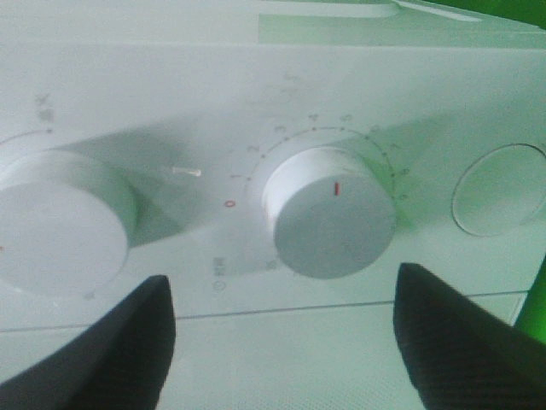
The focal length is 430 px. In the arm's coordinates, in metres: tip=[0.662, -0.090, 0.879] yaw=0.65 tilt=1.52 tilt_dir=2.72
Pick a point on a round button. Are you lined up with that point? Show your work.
Round button: at (499, 189)
Where the gripper would land if it went straight down: (273, 299)
Offset right in the image ≈ 0.015 m
Offset up in the image ≈ 0.035 m
Image right, in the arm's axes = (cos(yaw), sin(yaw)) = (cos(0.65), sin(0.65)) = (0.796, 0.605)
Image up, in the arm's axes = (-sin(yaw), cos(yaw)) = (-0.605, 0.796)
Move = offset right × image right + offset up × image up = 0.015 × (0.796, 0.605) + 0.035 × (-0.605, 0.796) = (-0.009, 0.037) m
New position = tip + move = (0.662, -0.090) + (-0.009, 0.037) = (0.653, -0.053) m
Distance to move = √((-0.009)² + 0.037²) = 0.038 m
Lined up (within 0.02 m)? 0.038 ≥ 0.02, so no
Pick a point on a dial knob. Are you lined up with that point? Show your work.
Dial knob: at (328, 213)
Where the gripper would land if it went straight down: (273, 299)
Offset right in the image ≈ 0.018 m
Offset up in the image ≈ 0.017 m
Image right, in the arm's axes = (cos(yaw), sin(yaw)) = (cos(0.65), sin(0.65)) = (0.796, 0.605)
Image up, in the arm's axes = (-sin(yaw), cos(yaw)) = (-0.605, 0.796)
Move = offset right × image right + offset up × image up = 0.018 × (0.796, 0.605) + 0.017 × (-0.605, 0.796) = (0.004, 0.024) m
New position = tip + move = (0.662, -0.090) + (0.004, 0.024) = (0.666, -0.066) m
Distance to move = √(0.004² + 0.024²) = 0.024 m
Lined up (within 0.02 m)? 0.024 ≥ 0.02, so no
